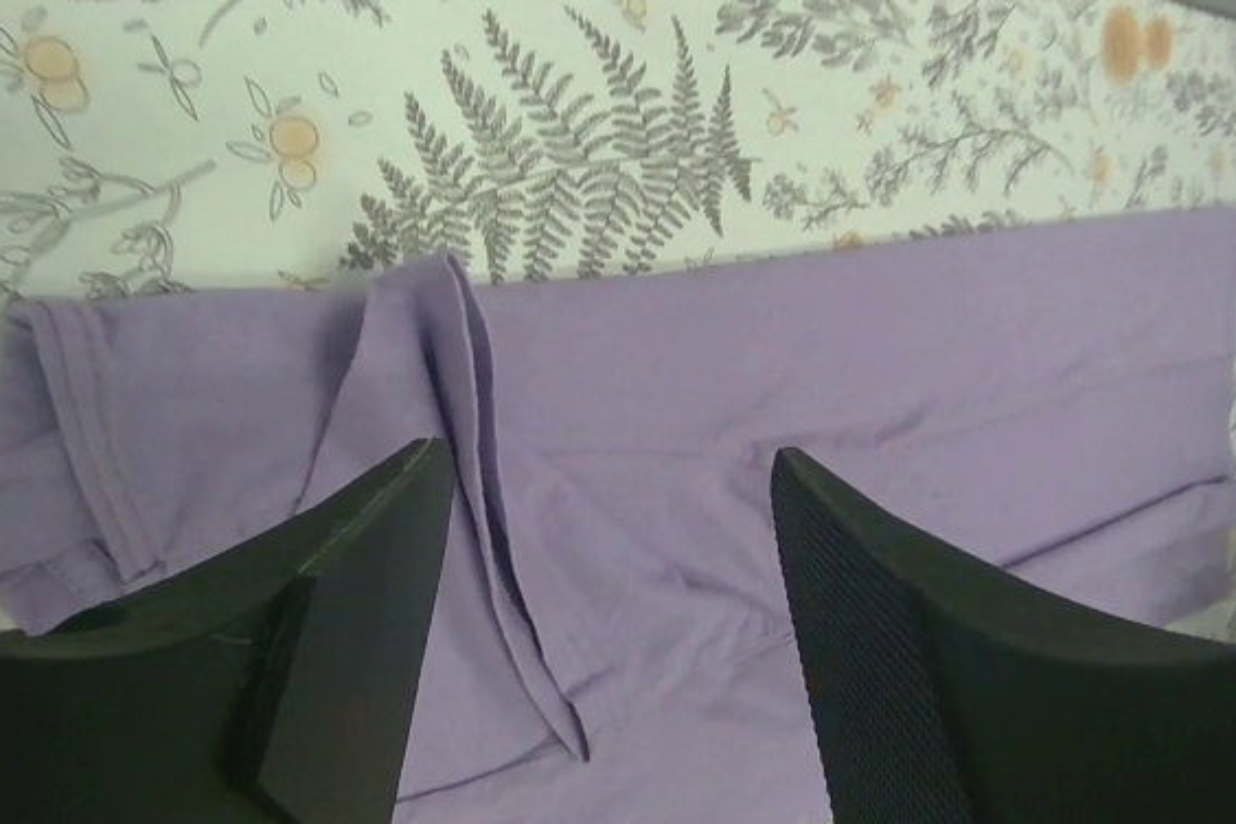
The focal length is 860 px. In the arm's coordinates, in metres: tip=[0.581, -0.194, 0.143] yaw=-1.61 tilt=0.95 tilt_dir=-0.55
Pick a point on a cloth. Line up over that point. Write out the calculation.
Cloth: at (1020, 388)
Where the gripper would land: (374, 390)
Error right in the image ≈ 0.327 m
Error up in the image ≈ -0.021 m
Image right, in the arm's axes = (cos(yaw), sin(yaw)) = (cos(-1.61), sin(-1.61)) = (-0.039, -0.999)
Image up, in the arm's axes = (-sin(yaw), cos(yaw)) = (0.999, -0.039)
Move = error right × image right + error up × image up = 0.327 × (-0.039, -0.999) + (-0.021) × (0.999, -0.039) = (-0.034, -0.326) m
Target = tip + move = (0.581, -0.194) + (-0.034, -0.326) = (0.547, -0.520) m
Distance to move = √((-0.034)² + (-0.326)²) = 0.328 m
Lined up to begin with (within 0.02 m)? 0.328 ≥ 0.02, so no
